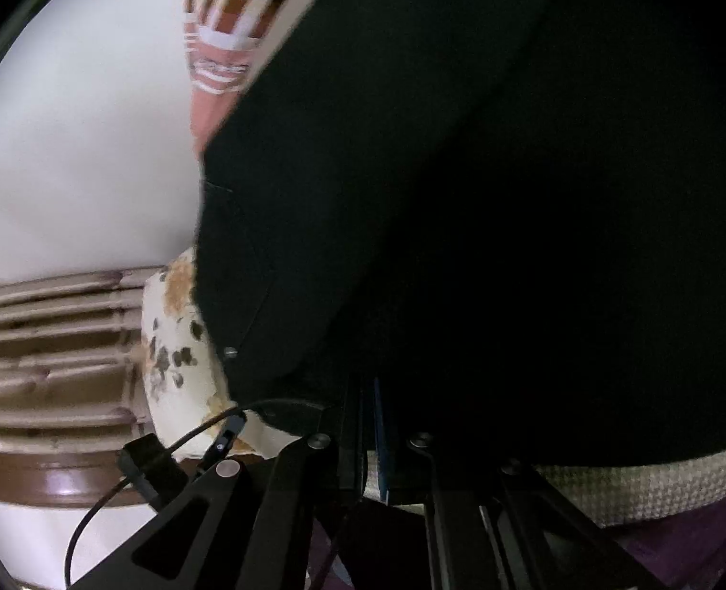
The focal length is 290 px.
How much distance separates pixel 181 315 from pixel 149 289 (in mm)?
311

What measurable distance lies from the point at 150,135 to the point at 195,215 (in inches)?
14.11

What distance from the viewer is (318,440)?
0.262 ft

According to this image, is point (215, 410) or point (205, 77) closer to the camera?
point (205, 77)

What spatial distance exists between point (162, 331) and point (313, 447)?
86.4 cm

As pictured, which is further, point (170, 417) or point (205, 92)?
point (170, 417)

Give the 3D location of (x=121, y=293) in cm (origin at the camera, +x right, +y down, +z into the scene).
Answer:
(-96.6, -1.5, 87.0)

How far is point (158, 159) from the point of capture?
540mm

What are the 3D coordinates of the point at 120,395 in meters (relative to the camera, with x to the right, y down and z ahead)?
(-0.920, 0.371, 0.769)

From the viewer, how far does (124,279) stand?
88.5cm

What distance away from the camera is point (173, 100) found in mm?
419

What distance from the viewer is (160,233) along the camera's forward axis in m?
0.793

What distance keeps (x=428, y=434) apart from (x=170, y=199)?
2.944ft

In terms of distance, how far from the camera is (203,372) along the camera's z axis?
62.3cm

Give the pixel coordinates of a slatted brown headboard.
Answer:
[57, 346]

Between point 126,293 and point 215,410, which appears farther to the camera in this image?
point 126,293

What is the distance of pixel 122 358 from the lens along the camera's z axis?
2.652 feet

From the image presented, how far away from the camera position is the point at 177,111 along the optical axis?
44.8cm
